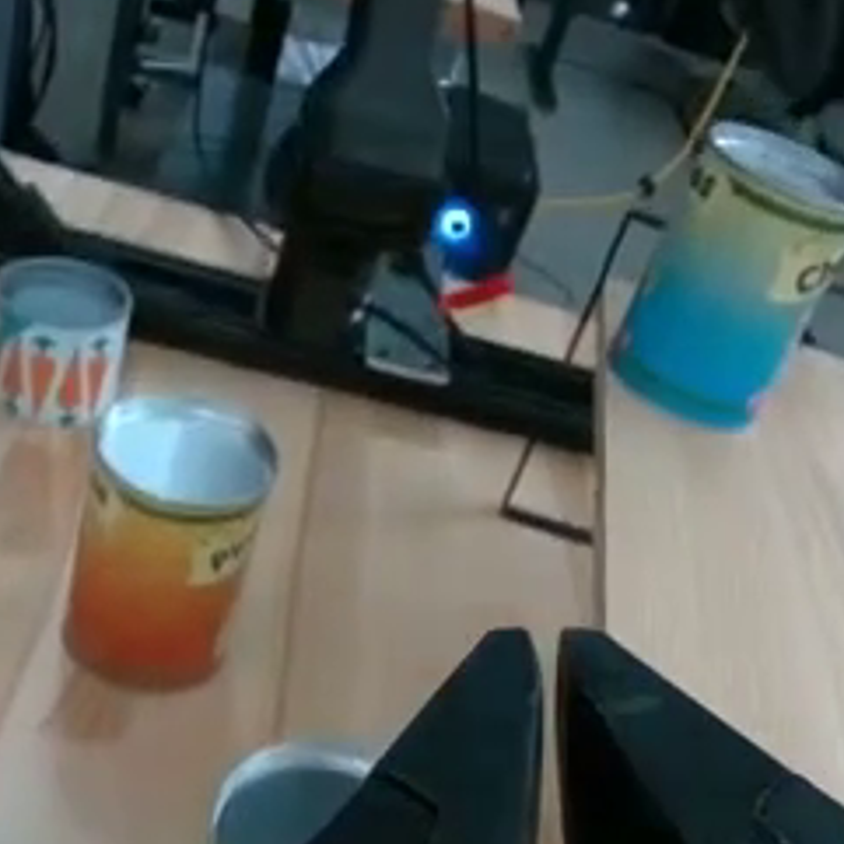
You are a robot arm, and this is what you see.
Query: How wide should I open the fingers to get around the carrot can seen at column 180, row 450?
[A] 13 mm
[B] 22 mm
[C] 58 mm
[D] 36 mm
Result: C
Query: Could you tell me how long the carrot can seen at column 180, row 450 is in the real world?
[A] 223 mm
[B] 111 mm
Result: B
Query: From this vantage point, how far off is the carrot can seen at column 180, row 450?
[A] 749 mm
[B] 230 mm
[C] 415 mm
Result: C
